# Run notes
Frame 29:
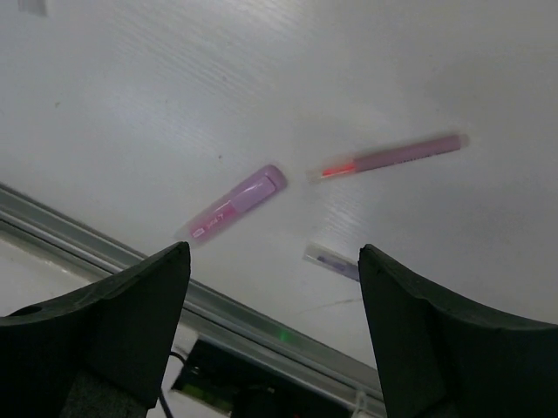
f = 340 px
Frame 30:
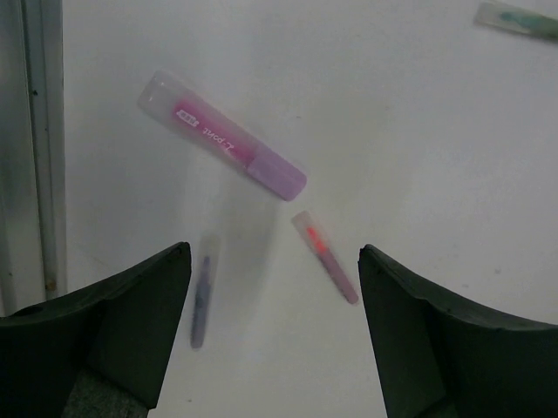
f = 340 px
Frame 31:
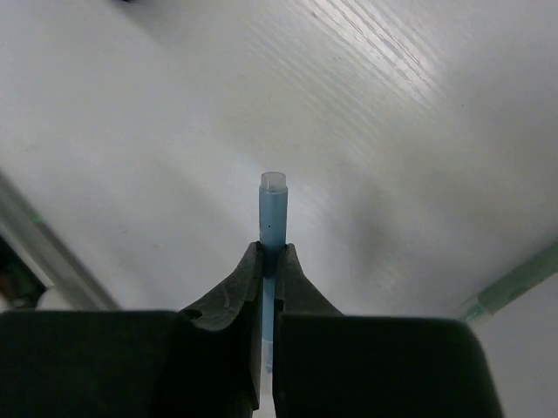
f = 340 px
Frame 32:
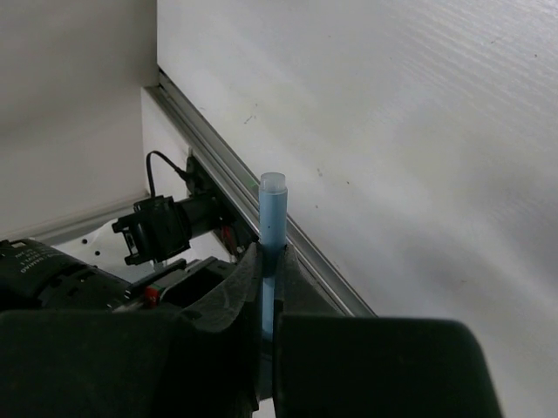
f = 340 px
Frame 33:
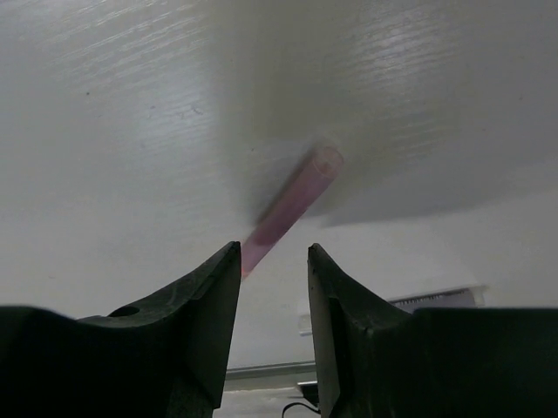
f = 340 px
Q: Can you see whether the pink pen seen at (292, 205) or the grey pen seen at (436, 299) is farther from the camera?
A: The grey pen sits farther back.
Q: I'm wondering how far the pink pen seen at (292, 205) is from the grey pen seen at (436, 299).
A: approx 13.1 centimetres
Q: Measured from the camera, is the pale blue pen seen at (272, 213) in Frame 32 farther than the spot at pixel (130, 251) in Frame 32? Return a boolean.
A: False
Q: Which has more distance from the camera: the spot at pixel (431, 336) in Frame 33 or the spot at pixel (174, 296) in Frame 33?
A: It's the spot at pixel (174, 296) in Frame 33.
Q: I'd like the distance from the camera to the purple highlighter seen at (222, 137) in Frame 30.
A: About 20.8 centimetres.
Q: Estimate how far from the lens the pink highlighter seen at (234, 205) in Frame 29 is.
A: Around 29.0 centimetres.
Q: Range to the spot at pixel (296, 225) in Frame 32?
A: Roughly 41.8 centimetres.
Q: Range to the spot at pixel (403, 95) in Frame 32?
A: Roughly 25.5 centimetres.
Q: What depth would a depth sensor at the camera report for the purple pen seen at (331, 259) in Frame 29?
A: The depth is 31.0 centimetres.
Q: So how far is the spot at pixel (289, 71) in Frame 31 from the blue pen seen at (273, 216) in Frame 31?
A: The distance is about 10.6 centimetres.
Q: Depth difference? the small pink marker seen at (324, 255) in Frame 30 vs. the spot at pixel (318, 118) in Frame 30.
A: My estimate is 5.9 centimetres.
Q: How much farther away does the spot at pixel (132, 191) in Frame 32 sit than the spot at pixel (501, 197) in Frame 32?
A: 59.0 centimetres behind.
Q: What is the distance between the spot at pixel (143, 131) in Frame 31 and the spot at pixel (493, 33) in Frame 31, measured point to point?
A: The distance is about 23.0 centimetres.
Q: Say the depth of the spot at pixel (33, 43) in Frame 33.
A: Depth: 9.8 centimetres.
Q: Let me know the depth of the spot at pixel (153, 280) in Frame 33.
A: Depth: 20.0 centimetres.
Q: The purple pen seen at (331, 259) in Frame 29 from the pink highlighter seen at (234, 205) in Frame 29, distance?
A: roughly 10.0 centimetres
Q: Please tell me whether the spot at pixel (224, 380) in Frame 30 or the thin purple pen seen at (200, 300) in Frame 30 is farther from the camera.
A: I'd go with the spot at pixel (224, 380) in Frame 30.
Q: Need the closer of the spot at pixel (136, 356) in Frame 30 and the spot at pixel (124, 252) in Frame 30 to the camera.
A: The spot at pixel (136, 356) in Frame 30 is nearer the lens.
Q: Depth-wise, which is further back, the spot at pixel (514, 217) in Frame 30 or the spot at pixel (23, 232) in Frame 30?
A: The spot at pixel (514, 217) in Frame 30 is further away.
